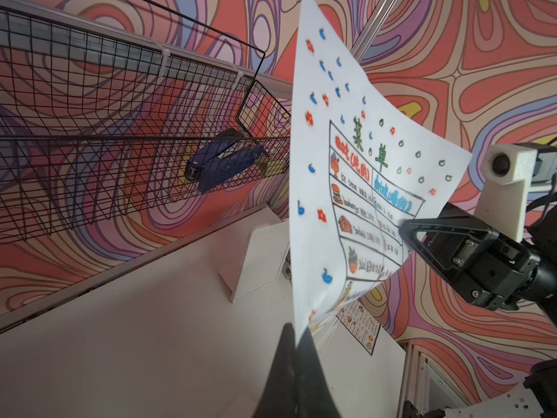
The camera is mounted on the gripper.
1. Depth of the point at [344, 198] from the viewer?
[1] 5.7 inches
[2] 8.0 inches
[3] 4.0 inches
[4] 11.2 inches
1
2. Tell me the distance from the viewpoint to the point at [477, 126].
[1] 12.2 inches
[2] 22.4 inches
2
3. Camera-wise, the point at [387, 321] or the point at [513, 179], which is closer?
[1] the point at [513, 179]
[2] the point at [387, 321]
1
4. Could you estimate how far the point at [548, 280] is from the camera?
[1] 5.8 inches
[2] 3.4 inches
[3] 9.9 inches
3
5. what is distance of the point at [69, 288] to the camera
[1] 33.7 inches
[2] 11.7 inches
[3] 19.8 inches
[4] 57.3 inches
3
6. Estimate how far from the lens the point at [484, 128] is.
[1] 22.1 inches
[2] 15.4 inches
1
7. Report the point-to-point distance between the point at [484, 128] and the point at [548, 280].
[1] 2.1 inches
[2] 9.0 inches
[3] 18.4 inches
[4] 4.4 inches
3
